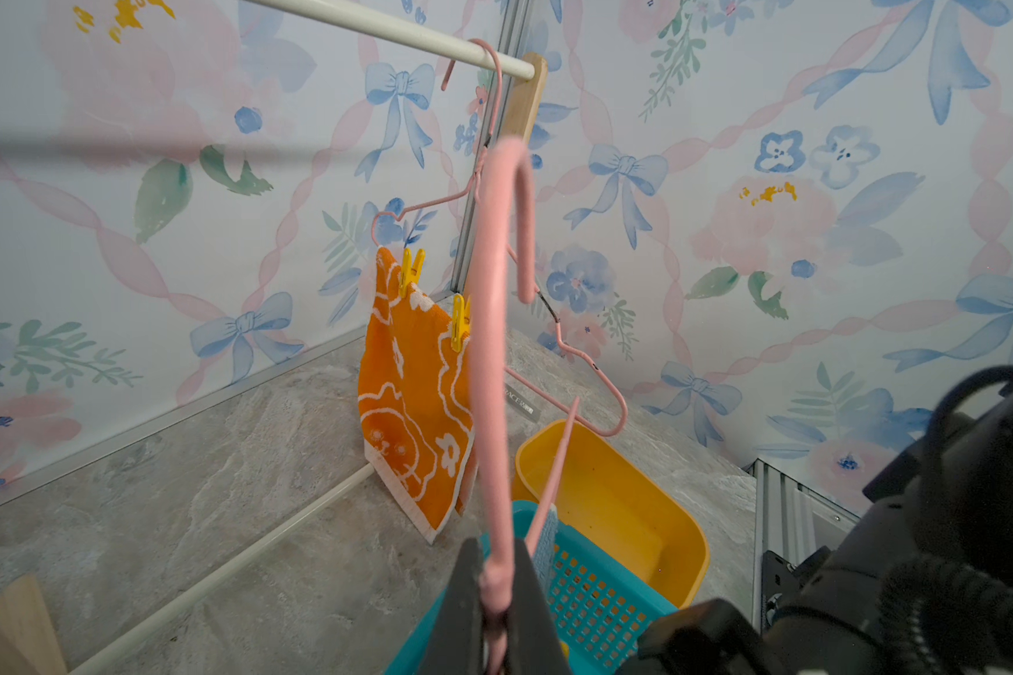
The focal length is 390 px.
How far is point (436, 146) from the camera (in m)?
0.71
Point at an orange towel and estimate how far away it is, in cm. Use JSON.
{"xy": [415, 402], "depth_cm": 46.5}
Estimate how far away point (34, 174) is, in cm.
33.0
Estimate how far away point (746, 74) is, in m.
0.57
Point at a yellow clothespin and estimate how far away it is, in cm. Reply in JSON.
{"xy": [411, 271], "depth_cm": 44.5}
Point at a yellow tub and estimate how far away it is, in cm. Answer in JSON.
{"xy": [613, 504], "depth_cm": 57.1}
